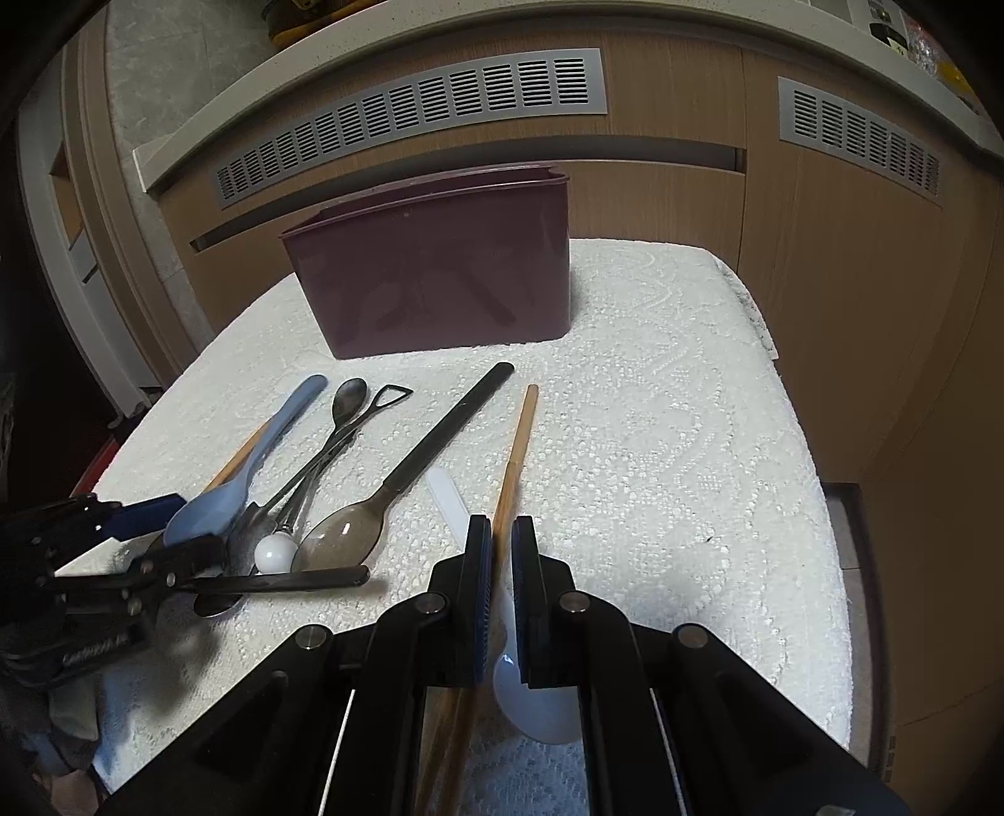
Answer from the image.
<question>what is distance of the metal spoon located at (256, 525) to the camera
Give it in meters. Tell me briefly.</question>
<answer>0.162 m, roughly.</answer>
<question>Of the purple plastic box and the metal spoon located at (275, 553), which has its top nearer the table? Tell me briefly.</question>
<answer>It's the metal spoon.</answer>
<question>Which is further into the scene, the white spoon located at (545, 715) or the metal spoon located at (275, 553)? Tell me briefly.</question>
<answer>Looks like the metal spoon.</answer>
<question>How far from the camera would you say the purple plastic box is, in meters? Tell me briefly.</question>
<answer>The camera is 0.210 m from the purple plastic box.</answer>
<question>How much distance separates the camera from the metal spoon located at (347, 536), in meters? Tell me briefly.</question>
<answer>Around 0.151 m.</answer>
